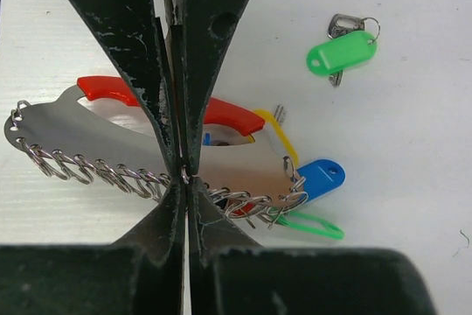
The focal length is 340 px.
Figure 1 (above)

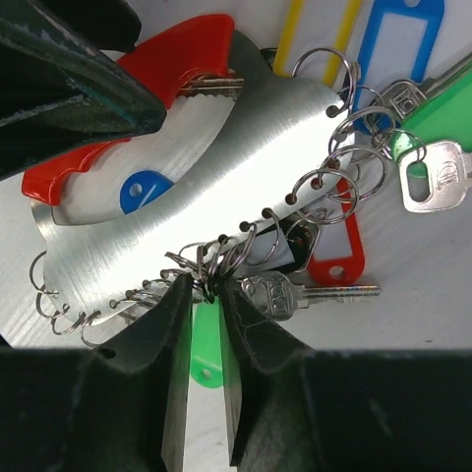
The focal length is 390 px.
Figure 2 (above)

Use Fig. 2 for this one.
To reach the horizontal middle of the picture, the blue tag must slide right.
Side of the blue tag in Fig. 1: right.
